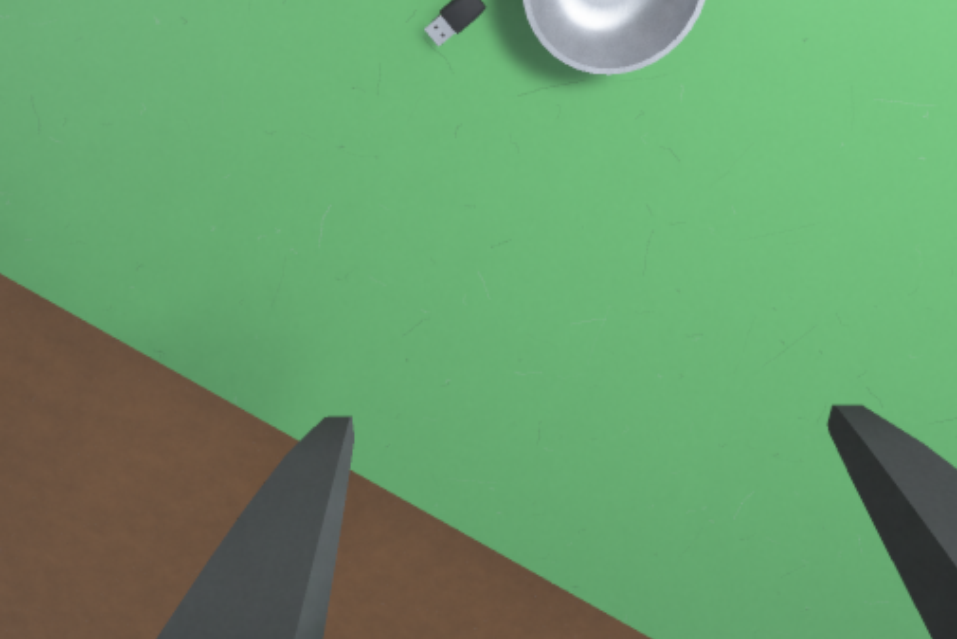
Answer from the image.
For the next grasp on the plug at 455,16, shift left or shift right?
Left
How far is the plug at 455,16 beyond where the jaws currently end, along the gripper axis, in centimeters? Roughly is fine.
30 centimeters
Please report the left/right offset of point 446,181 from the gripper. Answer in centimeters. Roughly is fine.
3 centimeters to the left
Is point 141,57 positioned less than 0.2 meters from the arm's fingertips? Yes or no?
No
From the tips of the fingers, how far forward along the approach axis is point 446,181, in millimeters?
305 millimeters
